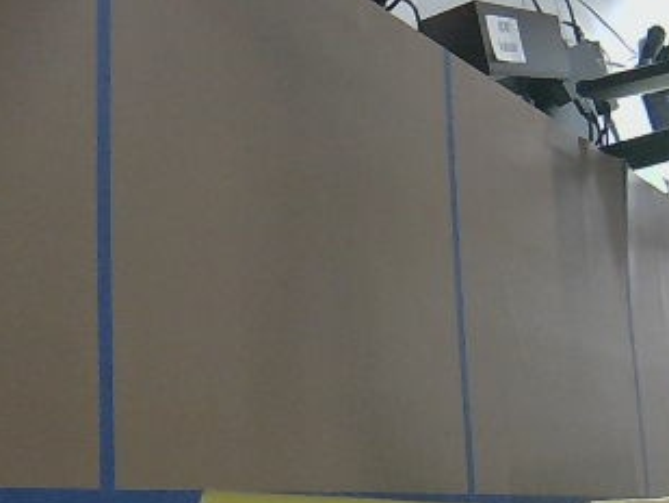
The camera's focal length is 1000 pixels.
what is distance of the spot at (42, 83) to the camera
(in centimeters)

53.3 cm

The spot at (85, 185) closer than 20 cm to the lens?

Nope

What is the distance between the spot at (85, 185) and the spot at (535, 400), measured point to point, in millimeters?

545 mm

